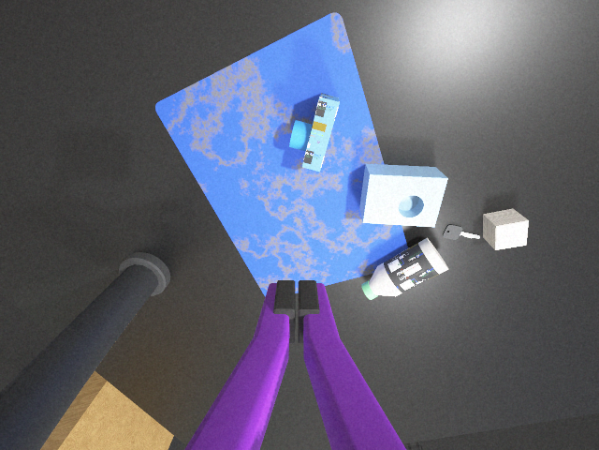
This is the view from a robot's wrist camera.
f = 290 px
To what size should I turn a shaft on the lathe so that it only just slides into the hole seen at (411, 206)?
3.3 centimetres
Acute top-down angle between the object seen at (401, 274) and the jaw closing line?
41°
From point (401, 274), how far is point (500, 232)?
14.8 centimetres
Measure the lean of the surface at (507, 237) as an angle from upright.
90°
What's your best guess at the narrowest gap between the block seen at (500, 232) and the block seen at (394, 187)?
8.7 centimetres
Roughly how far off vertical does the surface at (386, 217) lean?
90°
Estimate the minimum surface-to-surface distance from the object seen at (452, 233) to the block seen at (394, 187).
4.5 centimetres
